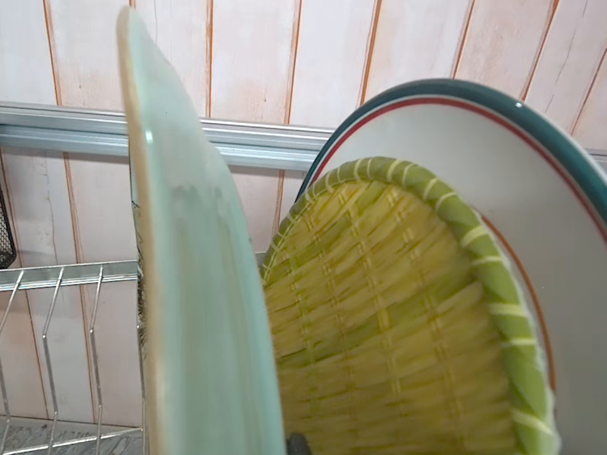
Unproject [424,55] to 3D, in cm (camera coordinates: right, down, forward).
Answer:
(10.2, -14.0, 37.5)

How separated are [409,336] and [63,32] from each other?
37.0 centimetres

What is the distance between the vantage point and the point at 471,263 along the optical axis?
11.7cm

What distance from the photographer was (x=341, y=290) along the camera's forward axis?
0.19 m

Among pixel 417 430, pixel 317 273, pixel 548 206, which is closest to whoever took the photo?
pixel 548 206

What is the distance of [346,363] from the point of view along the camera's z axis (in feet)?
0.58

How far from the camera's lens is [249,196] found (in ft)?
1.36

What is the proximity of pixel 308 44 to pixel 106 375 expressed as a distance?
438mm

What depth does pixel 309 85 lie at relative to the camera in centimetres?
37.7

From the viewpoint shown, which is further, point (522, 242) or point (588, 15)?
point (588, 15)

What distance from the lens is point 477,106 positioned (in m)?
0.13

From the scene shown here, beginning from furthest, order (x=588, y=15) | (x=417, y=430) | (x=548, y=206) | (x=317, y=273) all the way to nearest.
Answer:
(x=588, y=15)
(x=317, y=273)
(x=417, y=430)
(x=548, y=206)

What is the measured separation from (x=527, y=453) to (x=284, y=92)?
332mm

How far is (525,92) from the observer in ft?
1.30

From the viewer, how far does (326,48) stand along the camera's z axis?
365 mm

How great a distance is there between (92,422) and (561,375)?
1.928ft

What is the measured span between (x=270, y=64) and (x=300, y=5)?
5.0 centimetres

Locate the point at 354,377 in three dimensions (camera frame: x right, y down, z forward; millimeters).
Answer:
(19, 57, 170)

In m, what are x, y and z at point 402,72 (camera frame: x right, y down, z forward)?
(0.084, -0.129, 0.379)

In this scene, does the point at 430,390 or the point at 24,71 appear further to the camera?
the point at 24,71

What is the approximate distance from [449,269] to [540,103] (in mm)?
342

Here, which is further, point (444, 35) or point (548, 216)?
point (444, 35)

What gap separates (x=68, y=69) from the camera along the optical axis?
0.35m
